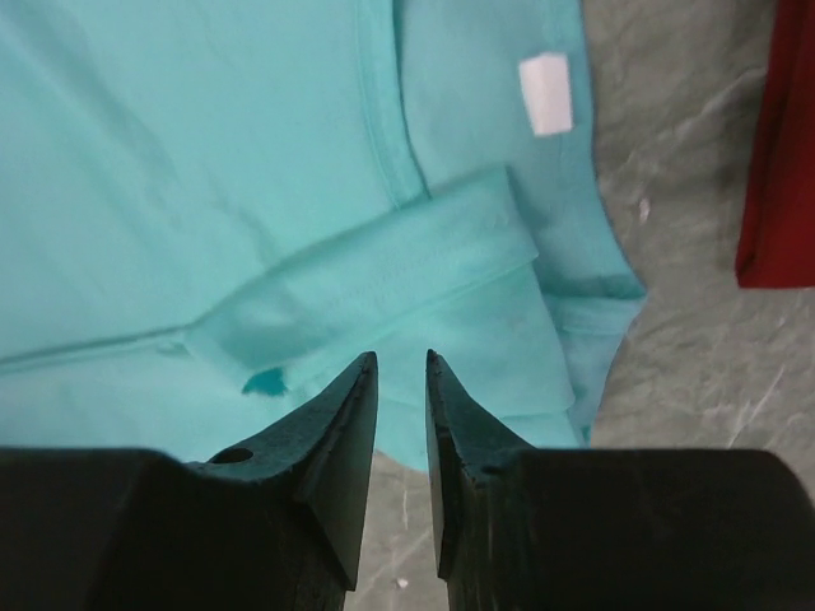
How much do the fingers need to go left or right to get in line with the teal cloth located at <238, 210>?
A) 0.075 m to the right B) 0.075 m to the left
B)

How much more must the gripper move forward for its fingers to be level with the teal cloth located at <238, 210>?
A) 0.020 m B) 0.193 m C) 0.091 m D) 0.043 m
C)

